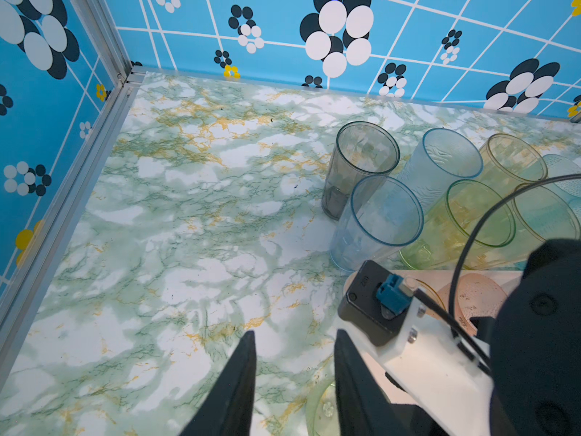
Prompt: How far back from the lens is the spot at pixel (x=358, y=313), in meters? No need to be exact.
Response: Maybe 0.14 meters.

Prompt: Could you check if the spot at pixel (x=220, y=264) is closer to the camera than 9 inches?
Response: no

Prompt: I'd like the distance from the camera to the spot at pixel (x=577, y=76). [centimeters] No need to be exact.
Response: 57 centimeters, roughly.

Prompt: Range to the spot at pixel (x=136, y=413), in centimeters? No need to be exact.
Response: About 28 centimeters.

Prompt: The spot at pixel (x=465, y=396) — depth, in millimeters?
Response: The depth is 132 millimeters.

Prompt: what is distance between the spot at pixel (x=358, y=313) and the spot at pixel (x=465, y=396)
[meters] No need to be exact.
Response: Estimated: 0.07 meters.

